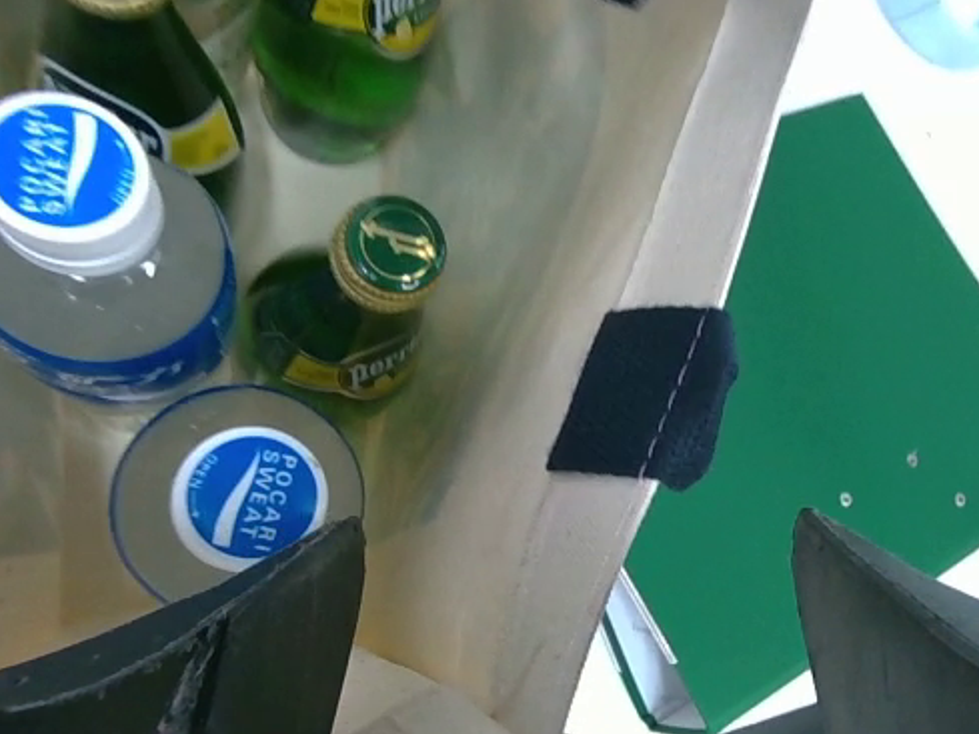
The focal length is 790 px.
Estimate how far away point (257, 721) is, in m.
0.10
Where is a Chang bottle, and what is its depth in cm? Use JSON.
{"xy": [117, 47], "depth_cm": 20.0}
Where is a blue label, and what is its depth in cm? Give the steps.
Pixel: (59, 165)
Endpoints: (32, 220), (85, 113)
Apparent span = √((85 - 32)² + (220 - 113)²) = 119 px
Physical span ≈ 2.4 cm
Distance = focal length · physical span / apparent span = 790 · 2.4 / 119 = 15.9 cm
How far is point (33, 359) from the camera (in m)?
0.18
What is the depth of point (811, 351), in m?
0.44
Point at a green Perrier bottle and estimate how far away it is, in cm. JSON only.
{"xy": [343, 31], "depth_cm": 27.8}
